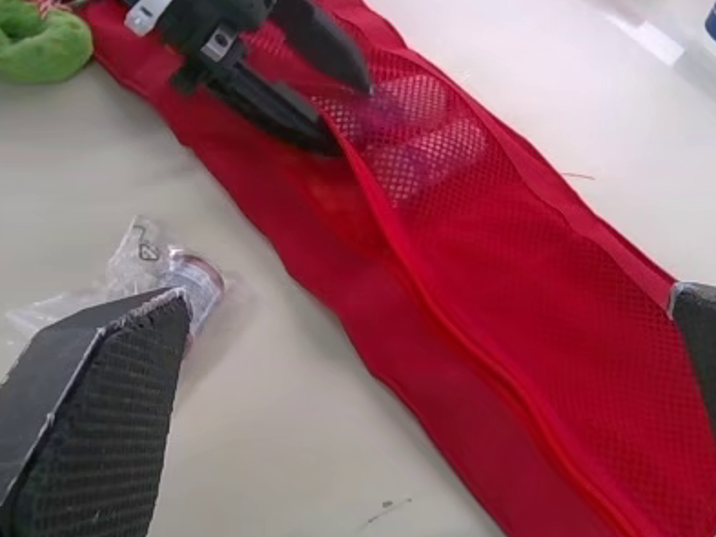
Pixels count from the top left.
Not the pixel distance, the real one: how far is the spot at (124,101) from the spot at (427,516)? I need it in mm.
271
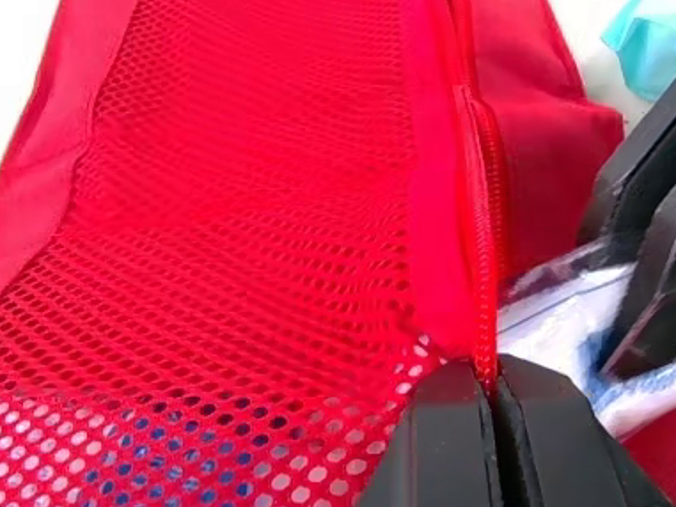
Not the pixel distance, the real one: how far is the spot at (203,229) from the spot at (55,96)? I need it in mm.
101
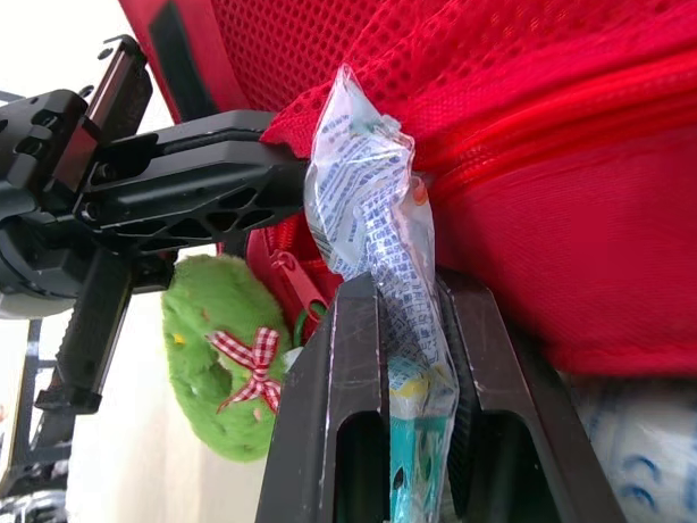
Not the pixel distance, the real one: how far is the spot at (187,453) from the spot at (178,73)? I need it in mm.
218
